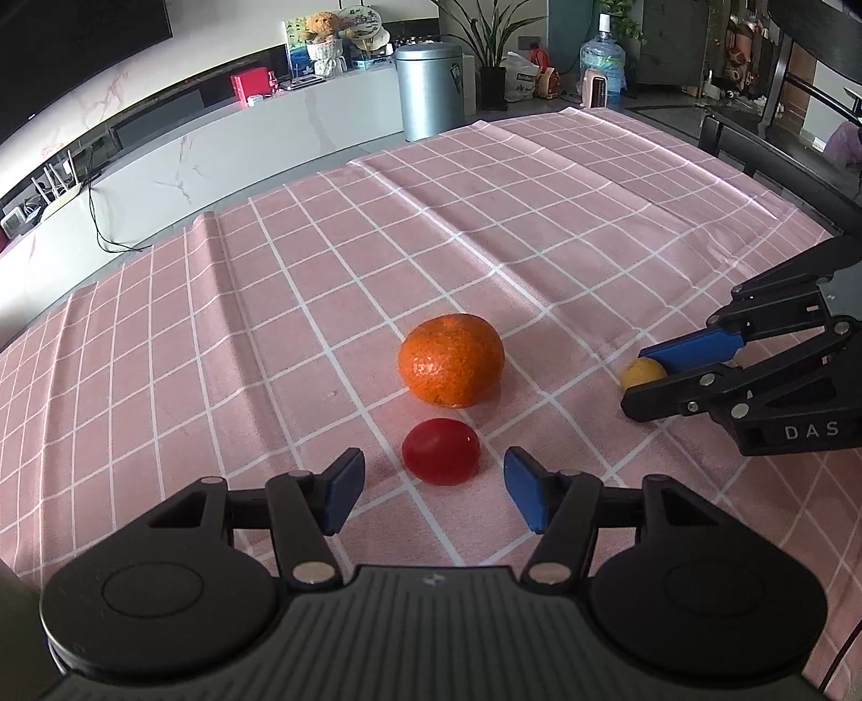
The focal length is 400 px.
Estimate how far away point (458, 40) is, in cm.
147.4
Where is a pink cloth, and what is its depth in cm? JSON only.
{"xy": [241, 349], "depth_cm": 22.4}
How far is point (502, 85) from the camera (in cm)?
160.1
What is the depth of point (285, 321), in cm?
23.8
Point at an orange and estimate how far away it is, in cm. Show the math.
Pixel: (453, 356)
Edges: (397, 361), (504, 361)
Size in pixels = 504 - 397 = 107 px
Real size ≈ 4.7 cm
Depth = focal length × real size / size in pixels = 400 × 4.7 / 107 = 17.6 cm
